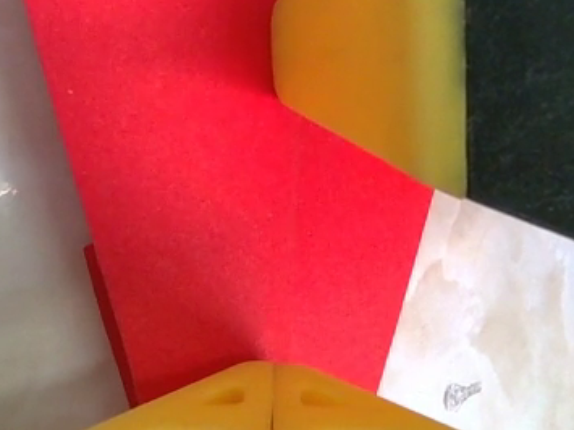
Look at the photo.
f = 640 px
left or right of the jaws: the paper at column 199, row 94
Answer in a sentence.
Compared with the jaws, the paper at column 199, row 94 is off to the left.
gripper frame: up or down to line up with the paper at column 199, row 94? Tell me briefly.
It's up in the gripper's frame.
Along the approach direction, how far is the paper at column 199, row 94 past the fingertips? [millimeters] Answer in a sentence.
The paper at column 199, row 94 lies ahead of the gripper tips, along the gripper axis, by 23 millimetres.
